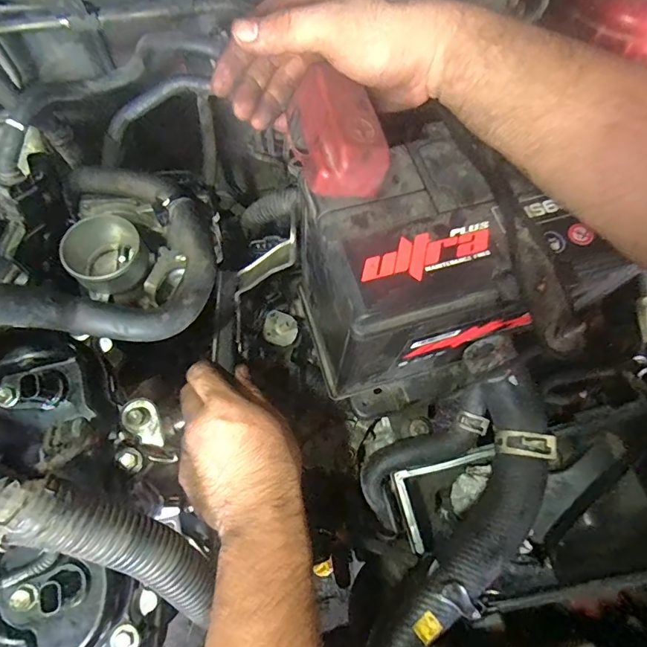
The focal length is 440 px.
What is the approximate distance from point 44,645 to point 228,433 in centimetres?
14.4

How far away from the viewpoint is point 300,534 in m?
0.27

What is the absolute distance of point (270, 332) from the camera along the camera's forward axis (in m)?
0.46

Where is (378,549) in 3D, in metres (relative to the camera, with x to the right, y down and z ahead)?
(0.058, 0.241, 0.468)

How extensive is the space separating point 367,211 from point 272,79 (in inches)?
4.96

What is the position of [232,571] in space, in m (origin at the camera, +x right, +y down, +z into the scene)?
(-0.052, 0.141, 0.250)

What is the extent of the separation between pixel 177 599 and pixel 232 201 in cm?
48.7

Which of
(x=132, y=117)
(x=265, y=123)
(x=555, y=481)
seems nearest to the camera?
(x=265, y=123)

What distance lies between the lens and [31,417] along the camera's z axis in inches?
10.42

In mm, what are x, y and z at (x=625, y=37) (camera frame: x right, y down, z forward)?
(250, -236, 362)

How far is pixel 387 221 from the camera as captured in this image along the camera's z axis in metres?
0.27

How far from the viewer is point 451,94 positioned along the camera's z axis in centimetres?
26.2

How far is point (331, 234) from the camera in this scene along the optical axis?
0.864 feet

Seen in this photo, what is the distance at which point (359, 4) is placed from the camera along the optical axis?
9.14 inches

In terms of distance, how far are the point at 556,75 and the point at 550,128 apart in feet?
0.08

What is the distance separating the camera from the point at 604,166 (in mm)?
228

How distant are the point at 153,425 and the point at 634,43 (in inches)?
18.94

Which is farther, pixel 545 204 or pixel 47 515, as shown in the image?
pixel 545 204

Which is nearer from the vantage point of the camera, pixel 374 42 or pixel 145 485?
pixel 374 42

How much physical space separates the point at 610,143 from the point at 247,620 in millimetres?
309

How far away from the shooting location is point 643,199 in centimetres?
22.6

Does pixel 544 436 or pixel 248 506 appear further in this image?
pixel 544 436

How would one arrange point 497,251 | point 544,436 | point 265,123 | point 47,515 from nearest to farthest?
1. point 47,515
2. point 497,251
3. point 265,123
4. point 544,436
